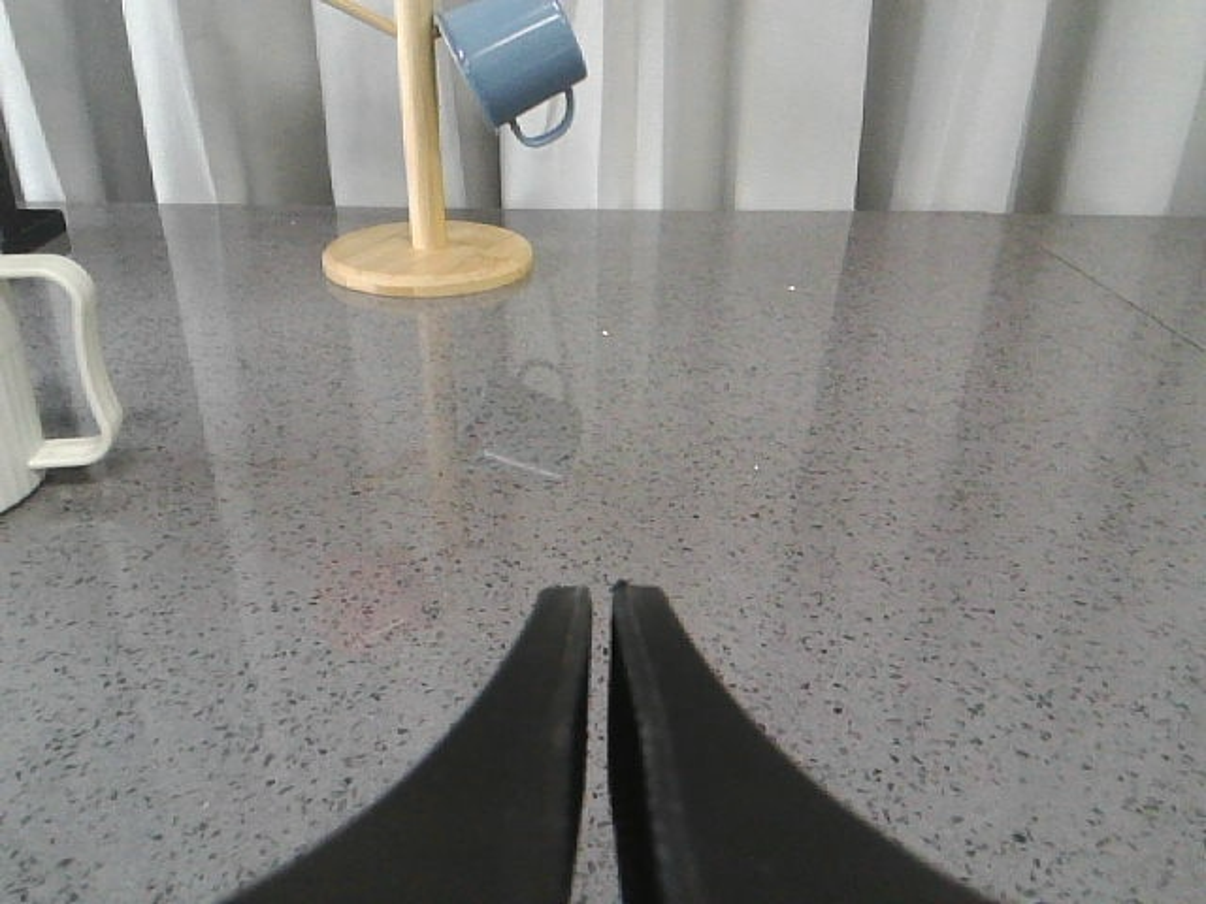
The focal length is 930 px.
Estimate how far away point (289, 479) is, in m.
0.354
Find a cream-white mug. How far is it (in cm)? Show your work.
Position in the image: (27, 452)
Edges: (61, 257), (61, 466)
Apparent span = 466 - 257 = 209 px
Real span ~ 7.5 cm
Distance = focal length * real span / apparent span = 930 * 7.5 / 209 = 33.4 cm
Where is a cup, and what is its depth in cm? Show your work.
Position in the image: (517, 51)
Edges: (473, 88), (574, 38)
Apparent span = sqrt((574 - 473)**2 + (88 - 38)**2) = 113 px
Real span ~ 6.7 cm
Distance = focal length * real span / apparent span = 930 * 6.7 / 113 = 55.1 cm
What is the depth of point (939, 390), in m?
0.443
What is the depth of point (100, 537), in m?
0.316
